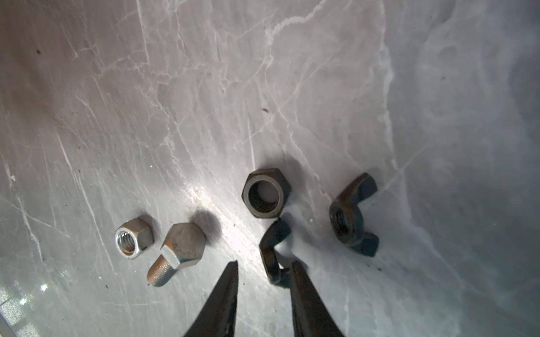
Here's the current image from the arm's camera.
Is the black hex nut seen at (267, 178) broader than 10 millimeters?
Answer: Yep
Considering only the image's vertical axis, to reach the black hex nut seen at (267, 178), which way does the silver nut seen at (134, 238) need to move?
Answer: up
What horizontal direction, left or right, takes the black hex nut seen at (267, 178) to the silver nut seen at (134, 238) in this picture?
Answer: left
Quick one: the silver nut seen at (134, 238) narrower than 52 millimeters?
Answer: Yep
